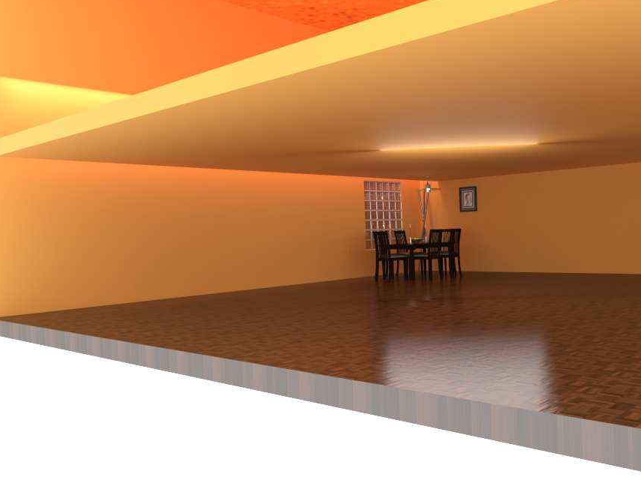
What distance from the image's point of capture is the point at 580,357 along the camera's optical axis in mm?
3927

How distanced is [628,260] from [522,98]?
21.5ft

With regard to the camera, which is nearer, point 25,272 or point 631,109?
point 631,109

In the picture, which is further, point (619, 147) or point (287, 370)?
point (619, 147)

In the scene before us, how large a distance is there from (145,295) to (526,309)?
4.86 metres

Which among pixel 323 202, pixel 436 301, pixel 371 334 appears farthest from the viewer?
pixel 323 202

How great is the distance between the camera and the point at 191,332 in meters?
5.62

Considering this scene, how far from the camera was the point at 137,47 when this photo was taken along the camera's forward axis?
8.69 metres

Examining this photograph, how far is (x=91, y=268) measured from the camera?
8182 millimetres

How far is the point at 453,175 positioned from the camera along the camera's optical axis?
452 inches

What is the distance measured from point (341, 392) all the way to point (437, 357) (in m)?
0.78

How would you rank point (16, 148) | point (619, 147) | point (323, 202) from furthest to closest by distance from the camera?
1. point (323, 202)
2. point (619, 147)
3. point (16, 148)

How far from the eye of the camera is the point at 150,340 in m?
5.29

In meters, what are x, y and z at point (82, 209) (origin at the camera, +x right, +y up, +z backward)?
(-2.86, 0.37, -8.12)

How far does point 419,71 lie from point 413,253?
678 cm

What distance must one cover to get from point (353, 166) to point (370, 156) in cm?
114

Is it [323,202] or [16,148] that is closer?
[16,148]

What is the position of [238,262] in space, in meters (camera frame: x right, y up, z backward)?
(-1.20, -0.32, -9.77)

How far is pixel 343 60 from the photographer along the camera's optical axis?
356 centimetres

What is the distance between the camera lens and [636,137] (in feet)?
23.4

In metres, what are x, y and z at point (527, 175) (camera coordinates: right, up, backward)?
(3.56, 1.11, -11.38)

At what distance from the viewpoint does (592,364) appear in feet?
12.2

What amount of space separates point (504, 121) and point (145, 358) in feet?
11.7
